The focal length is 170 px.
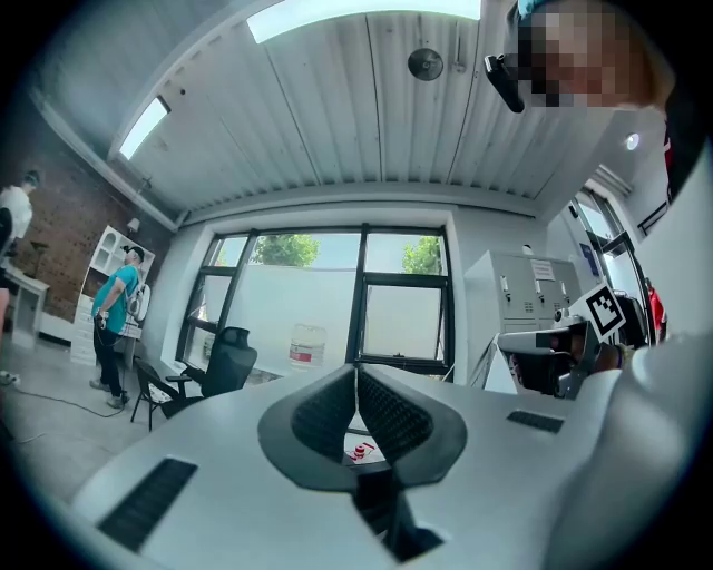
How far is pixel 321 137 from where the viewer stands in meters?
1.428

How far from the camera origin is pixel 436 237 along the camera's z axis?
210.0 centimetres

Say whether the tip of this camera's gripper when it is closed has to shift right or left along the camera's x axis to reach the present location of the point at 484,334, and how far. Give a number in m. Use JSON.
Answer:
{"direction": "right", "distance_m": 0.928}

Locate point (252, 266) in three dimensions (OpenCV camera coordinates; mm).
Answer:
(-1617, -278, 2359)

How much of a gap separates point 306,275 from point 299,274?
121mm

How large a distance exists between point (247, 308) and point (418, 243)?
8.254 ft

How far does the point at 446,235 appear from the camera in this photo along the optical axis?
1964 millimetres

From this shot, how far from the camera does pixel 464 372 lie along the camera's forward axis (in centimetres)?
123.4

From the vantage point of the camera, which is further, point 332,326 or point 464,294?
point 332,326

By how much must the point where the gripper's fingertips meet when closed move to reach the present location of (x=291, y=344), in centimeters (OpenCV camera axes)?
(-48.4, 38.4, 103.1)

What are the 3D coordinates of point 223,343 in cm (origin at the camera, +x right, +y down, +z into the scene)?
(-133.1, 59.0, 137.3)

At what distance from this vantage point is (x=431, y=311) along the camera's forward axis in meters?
1.836

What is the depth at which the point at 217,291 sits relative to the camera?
7.937ft

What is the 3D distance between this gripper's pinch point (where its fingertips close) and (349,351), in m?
1.621

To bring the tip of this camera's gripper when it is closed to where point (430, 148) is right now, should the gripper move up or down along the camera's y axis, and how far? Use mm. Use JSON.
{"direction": "up", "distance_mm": 1504}

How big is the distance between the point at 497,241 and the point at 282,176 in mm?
2793

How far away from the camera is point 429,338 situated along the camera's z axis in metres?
1.752

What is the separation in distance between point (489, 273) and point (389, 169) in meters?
1.588

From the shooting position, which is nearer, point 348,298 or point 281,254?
point 348,298

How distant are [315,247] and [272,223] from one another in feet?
2.807

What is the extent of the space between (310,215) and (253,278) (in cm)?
125.5

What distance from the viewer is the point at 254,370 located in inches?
75.09

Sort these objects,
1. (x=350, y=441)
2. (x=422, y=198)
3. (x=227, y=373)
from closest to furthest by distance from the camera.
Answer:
1. (x=227, y=373)
2. (x=350, y=441)
3. (x=422, y=198)

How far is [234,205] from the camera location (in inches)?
89.02

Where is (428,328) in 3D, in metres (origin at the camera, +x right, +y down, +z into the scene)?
(0.808, 0.504, 1.786)

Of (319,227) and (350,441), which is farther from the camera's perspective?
(319,227)

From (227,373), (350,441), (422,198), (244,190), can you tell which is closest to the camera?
(227,373)
